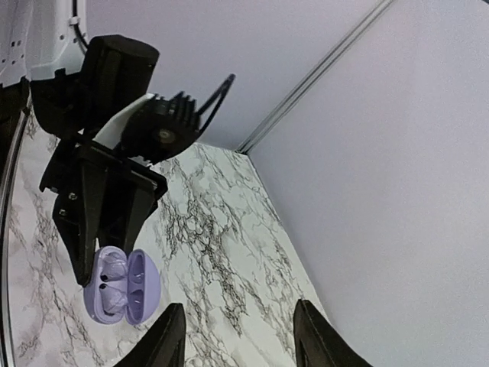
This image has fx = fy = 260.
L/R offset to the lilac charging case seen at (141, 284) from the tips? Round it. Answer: Left by 6 centimeters.
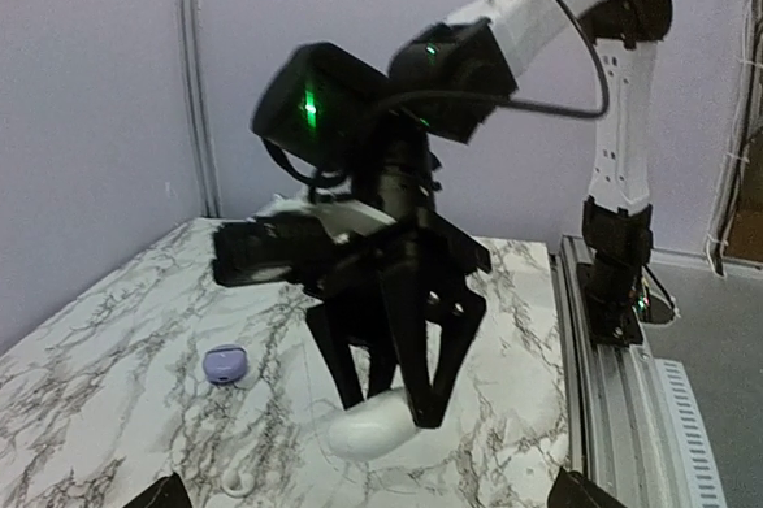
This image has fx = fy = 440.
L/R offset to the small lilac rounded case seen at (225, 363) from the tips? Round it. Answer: Left by 15 centimeters.
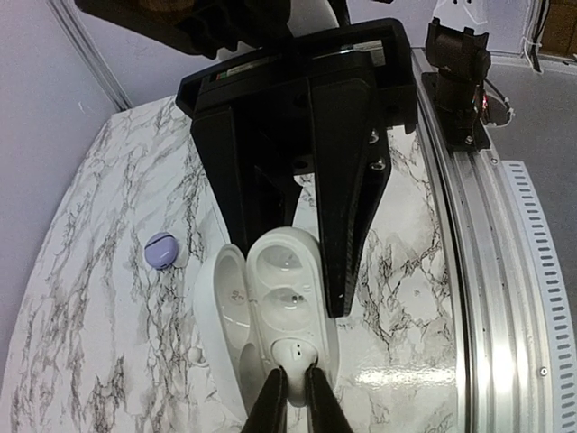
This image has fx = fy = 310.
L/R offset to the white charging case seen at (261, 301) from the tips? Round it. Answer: Left by 1 centimeter.
